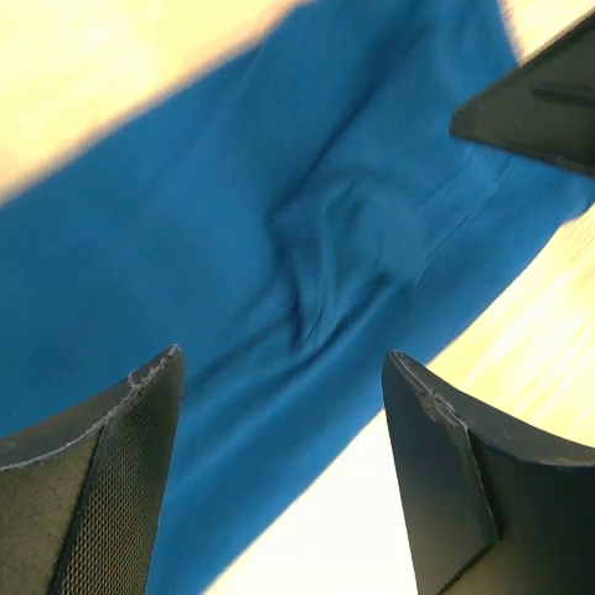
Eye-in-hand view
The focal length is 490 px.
Prompt: how far ahead along the gripper direction is the blue fabric seen at (291, 223)
Measure in centimeters.
Response: 10.6

